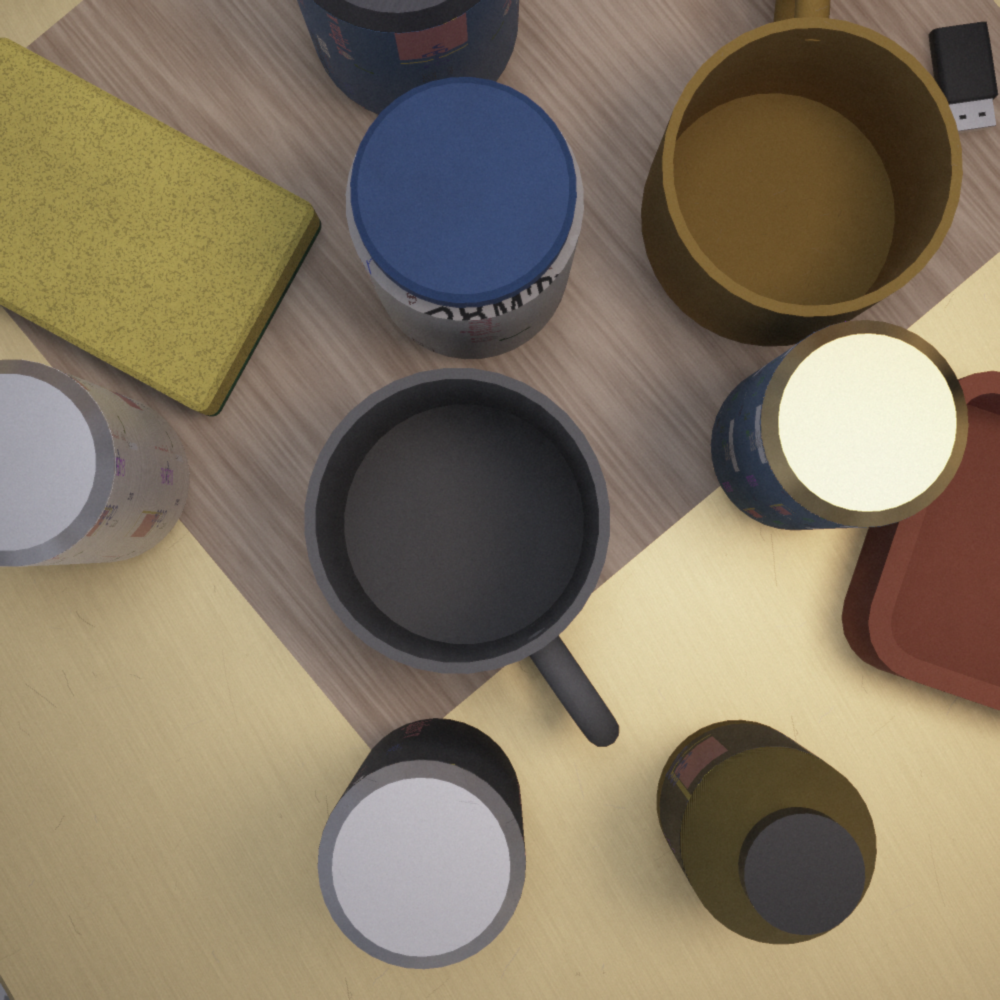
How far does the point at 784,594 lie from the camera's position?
2.143 ft

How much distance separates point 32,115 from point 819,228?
0.247 metres

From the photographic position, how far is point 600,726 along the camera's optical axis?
568 millimetres

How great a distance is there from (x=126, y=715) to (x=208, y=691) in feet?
0.089

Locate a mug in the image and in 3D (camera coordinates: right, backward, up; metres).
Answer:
(463,530), at (-0.012, -0.649, -0.010)

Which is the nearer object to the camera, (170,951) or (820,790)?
(820,790)

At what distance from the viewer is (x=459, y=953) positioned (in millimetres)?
519

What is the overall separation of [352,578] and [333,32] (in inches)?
6.57

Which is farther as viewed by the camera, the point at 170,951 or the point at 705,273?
the point at 170,951

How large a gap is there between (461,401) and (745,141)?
4.87 inches

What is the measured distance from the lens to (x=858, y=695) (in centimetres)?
65.2

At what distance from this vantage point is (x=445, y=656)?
1.886ft

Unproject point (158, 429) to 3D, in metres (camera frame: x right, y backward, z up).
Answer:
(-0.102, -0.612, 0.021)

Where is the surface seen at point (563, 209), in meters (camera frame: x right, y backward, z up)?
(0.016, -0.516, 0.073)

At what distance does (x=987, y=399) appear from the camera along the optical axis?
0.626m

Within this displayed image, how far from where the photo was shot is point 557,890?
0.651 m

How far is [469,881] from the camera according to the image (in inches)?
20.37

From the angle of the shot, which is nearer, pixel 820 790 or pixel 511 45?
pixel 820 790
